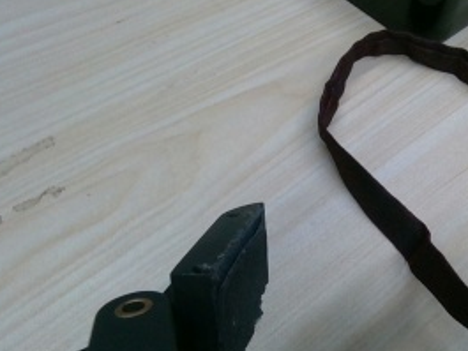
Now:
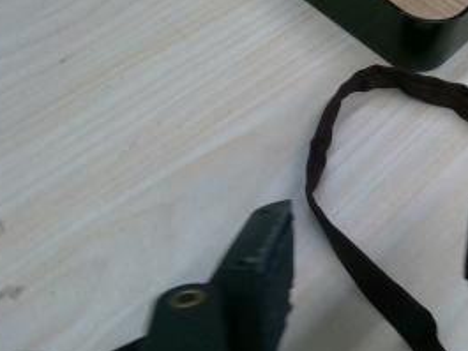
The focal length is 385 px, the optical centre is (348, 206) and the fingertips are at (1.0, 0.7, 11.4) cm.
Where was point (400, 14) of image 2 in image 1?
out of view
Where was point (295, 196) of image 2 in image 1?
[310, 131]
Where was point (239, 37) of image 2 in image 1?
[270, 11]
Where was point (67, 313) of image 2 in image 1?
[100, 210]
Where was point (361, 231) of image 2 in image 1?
[366, 163]
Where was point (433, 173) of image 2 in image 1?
[434, 122]
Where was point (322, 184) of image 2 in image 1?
[334, 123]
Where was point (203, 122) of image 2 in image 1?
[233, 72]
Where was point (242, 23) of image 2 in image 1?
[274, 1]
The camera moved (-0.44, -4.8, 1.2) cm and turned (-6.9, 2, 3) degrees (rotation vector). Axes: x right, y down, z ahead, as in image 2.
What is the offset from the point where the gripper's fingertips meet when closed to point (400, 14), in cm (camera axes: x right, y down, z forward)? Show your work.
Same point in image 1: out of view, so can't triangulate
Estimated depth ≈ 15.5 cm
Right of the camera = (x − centre x) × depth / focal length = (400 − 348) × 15.5 / 385 = 2.1 cm
Down from the camera = (y − centre y) × depth / focal length = (14 − 206) × 15.5 / 385 = -7.7 cm
From the fingertips = (right, down, depth) − fingertips = (2.1, -7.7, 15.5) − (1.0, 0.7, 11.4) = (1.1, -8.4, 4.1) cm
If I closed now, would that point be between the fingertips? no
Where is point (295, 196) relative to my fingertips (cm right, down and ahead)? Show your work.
Same point in image 1: (310, 131)
Lens distortion: small
With the camera's turn undone = (310, 131) rotated by (6.9, -2, -3) degrees = (290, 84)
Shift in y = 84 − 196 = -112 px
Pixels from centre = 84 − 206 = -122 px
Depth = (focal length × move down − pixels from centre × move ahead) / shift = (385 × (-4.8) − (-122) × 1.2) / (-112) = (-1848 − (-146.4)) / (-112) = -1701.6 / (-112) = 15.2 cm
Right of the camera = (x − centre x) × depth / focal length = (295 − 348) × 15.2 / 385 = -2.1 cm
Down from the camera = (y − centre y) × depth / focal length = (196 − 206) × 15.2 / 385 = -0.4 cm
From the fingertips = (right, down, depth) − fingertips = (-2.1, -0.4, 15.2) − (1.0, 0.7, 11.4) = (-3.1, -1.1, 3.8) cm
If I closed now, would that point be between the fingertips? no
